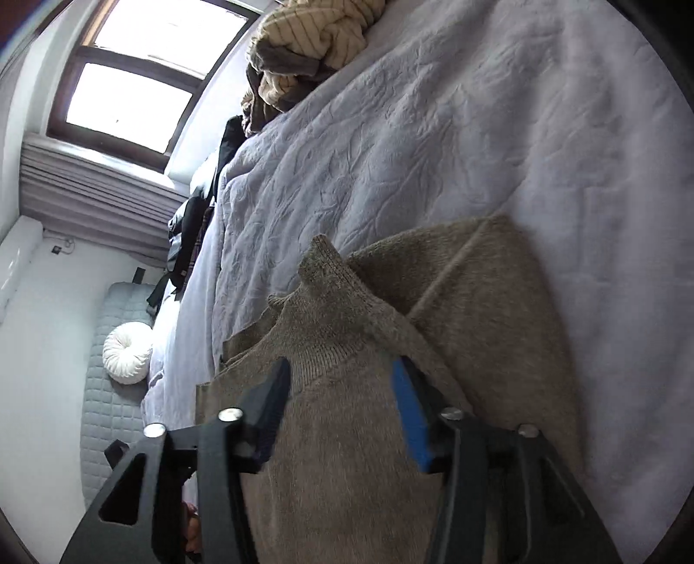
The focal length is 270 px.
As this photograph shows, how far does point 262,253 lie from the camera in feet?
0.910

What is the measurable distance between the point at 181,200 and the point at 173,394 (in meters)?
1.535

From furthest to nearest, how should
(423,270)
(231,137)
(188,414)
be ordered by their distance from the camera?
(231,137)
(188,414)
(423,270)

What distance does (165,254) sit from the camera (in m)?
1.847

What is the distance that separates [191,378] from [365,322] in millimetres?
470

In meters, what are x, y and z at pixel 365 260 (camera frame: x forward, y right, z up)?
(0.150, 0.013, 0.020)

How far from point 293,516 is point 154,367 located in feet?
4.244

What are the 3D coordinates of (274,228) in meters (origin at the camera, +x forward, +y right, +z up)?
(0.269, -0.072, 0.070)

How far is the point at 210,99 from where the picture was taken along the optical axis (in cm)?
116.3

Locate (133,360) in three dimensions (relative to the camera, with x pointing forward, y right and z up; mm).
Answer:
(1046, -1086, -339)

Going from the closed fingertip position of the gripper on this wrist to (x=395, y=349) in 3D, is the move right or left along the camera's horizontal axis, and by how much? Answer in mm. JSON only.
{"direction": "right", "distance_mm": 24}

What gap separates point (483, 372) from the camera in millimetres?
89

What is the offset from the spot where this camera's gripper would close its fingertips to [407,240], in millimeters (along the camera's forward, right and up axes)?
(5, 33, 65)

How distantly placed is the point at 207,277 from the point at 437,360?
0.542 metres

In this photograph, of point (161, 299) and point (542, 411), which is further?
point (161, 299)

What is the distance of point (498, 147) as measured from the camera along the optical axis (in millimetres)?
105

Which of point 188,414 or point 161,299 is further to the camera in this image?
point 161,299

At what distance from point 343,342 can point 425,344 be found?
2.23 inches

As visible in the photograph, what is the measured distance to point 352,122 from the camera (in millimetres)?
194

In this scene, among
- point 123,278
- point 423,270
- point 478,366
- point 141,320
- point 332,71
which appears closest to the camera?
point 478,366

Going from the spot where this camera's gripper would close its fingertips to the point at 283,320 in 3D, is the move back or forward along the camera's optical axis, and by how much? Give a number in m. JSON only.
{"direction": "forward", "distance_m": 0.082}

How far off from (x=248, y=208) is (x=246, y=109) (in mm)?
481

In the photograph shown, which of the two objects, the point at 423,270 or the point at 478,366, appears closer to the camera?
the point at 478,366

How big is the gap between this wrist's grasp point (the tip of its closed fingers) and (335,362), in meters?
0.025

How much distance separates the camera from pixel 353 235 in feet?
0.571

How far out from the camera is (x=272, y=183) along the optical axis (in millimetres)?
294

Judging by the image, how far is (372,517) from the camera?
0.102m
